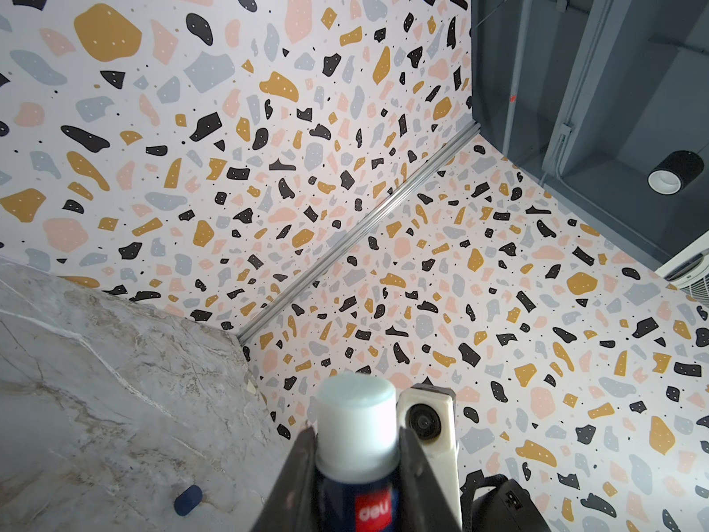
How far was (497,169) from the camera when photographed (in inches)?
34.56

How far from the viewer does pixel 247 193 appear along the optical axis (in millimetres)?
643

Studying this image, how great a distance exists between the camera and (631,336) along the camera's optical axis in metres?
0.647

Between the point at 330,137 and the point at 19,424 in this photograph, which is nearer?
the point at 19,424

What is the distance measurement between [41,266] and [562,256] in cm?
107.9

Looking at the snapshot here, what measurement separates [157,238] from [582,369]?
3.078 feet

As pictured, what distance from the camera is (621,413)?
1.959 ft

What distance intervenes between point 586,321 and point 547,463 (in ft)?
1.024

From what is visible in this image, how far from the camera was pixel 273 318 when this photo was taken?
0.922 metres

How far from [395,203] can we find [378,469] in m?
0.876

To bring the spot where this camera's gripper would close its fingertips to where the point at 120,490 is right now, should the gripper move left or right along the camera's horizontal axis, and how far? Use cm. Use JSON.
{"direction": "left", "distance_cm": 28.9}

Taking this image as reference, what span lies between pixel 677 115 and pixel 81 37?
10.452 ft

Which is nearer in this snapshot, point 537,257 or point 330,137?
point 330,137

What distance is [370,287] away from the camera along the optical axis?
867mm

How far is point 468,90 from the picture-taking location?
2.744 feet

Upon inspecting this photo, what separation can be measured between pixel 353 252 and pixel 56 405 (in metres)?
0.693

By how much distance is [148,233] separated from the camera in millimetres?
574

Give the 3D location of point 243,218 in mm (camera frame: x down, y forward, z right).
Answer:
(-96, 675, -247)

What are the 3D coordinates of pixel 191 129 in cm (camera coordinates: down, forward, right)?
(-20.9, 51.1, -27.0)

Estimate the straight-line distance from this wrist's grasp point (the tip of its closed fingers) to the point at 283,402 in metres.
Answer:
0.807

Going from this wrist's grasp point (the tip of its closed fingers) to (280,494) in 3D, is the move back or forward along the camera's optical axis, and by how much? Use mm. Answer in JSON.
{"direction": "back", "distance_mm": 24}

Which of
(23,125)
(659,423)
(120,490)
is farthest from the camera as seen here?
(659,423)

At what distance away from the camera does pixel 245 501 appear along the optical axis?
1.638 ft

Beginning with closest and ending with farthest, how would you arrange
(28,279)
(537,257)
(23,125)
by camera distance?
1. (23,125)
2. (28,279)
3. (537,257)

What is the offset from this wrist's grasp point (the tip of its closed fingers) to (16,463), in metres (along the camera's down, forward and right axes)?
(0.134, 0.211, -0.348)

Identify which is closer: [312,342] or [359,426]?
[359,426]

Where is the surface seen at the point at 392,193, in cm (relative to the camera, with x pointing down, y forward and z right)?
(-20.4, 91.6, 11.7)
